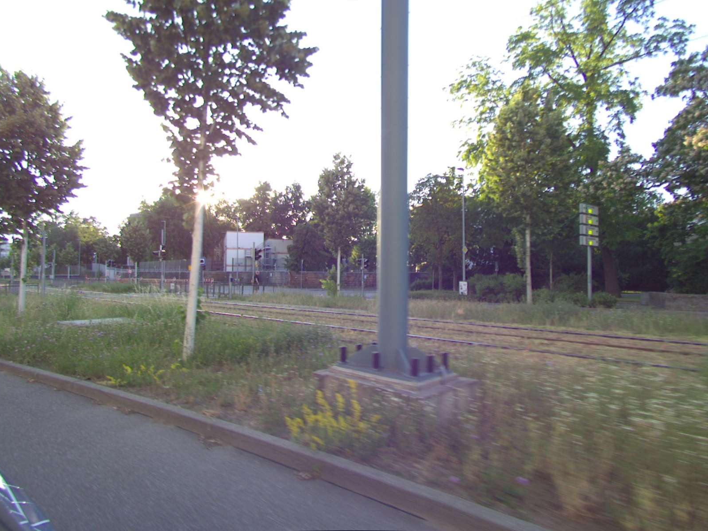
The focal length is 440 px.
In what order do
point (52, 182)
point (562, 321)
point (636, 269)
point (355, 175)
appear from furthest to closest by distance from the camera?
point (636, 269), point (355, 175), point (52, 182), point (562, 321)

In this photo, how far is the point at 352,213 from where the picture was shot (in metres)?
21.2

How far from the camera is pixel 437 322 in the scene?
39.8 ft

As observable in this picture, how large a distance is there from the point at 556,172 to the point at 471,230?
715 inches

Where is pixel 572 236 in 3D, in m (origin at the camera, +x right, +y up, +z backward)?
(12.96, 1.63, -26.10)

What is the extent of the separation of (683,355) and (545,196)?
8.34m

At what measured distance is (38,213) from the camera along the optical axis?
13.3m

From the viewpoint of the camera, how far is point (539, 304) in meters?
12.3

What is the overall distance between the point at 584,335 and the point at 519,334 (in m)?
1.46

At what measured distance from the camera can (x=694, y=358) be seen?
6.74 m

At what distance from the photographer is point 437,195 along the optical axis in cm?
3424

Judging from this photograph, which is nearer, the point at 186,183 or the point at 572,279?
the point at 186,183

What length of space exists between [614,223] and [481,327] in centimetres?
2171

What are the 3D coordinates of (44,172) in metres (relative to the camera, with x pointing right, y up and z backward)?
(-8.83, 2.58, -12.64)

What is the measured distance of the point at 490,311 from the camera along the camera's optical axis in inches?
578

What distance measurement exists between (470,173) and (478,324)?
1056 inches

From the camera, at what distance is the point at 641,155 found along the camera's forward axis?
22.4 metres

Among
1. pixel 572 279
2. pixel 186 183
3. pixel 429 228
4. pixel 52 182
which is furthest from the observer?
pixel 429 228

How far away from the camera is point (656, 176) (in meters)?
21.1

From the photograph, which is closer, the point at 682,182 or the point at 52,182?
the point at 52,182

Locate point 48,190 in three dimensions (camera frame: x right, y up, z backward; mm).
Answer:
(-8706, 2064, -12590)

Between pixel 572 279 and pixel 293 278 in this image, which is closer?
pixel 572 279

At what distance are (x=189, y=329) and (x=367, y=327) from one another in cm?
428
